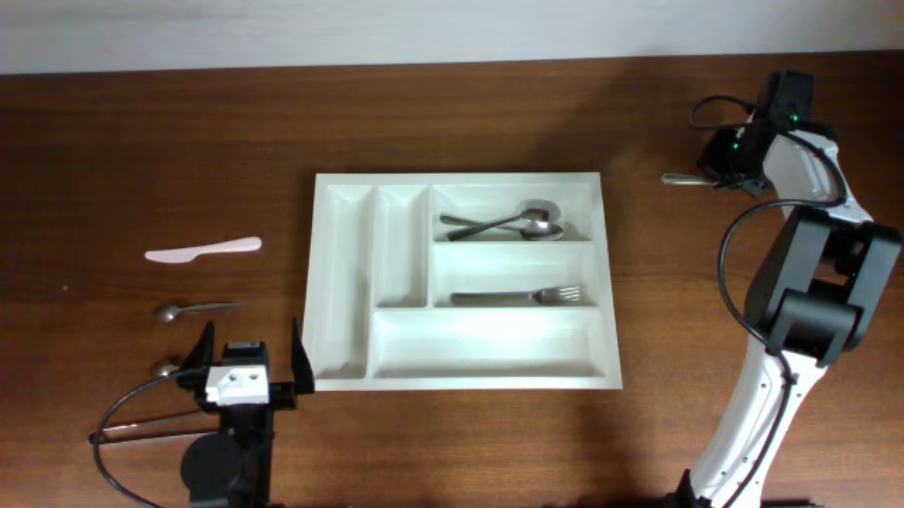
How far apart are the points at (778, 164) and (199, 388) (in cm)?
68.2
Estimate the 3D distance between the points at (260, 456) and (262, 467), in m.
0.012
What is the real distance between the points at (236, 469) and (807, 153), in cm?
66.4
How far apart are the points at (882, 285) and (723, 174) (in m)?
0.380
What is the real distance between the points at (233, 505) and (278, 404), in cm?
15.1
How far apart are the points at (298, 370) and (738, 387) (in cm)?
47.1
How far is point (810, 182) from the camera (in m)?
0.645
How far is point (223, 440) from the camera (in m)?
0.603
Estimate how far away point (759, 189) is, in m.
0.928
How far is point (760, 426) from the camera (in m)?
0.640
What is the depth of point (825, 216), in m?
0.586
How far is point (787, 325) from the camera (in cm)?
59.8
